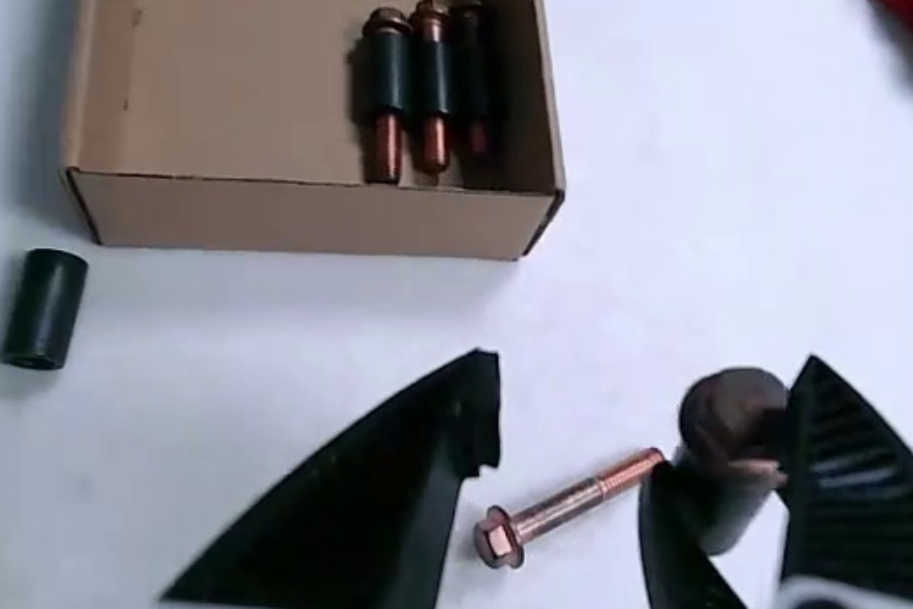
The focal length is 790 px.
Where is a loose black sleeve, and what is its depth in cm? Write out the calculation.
Position in the image: (44, 308)
Edges: (30, 368), (59, 251)
Apparent size = √((59 − 30)² + (368 − 251)²) = 121 px
Real size ≈ 3.7 cm
Distance = focal length × real size / apparent size = 790 × 3.7 / 121 = 24.2 cm
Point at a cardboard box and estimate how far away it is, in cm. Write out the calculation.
Position in the image: (312, 212)
Edges: (77, 33), (548, 50)
Apparent size = √((548 − 77)² + (50 − 33)²) = 471 px
Real size ≈ 15.3 cm
Distance = focal length × real size / apparent size = 790 × 15.3 / 471 = 25.7 cm
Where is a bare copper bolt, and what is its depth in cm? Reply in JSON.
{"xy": [567, 506], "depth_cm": 26.8}
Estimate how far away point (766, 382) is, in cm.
13.4
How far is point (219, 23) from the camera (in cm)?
31.6
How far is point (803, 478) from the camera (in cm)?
9.7
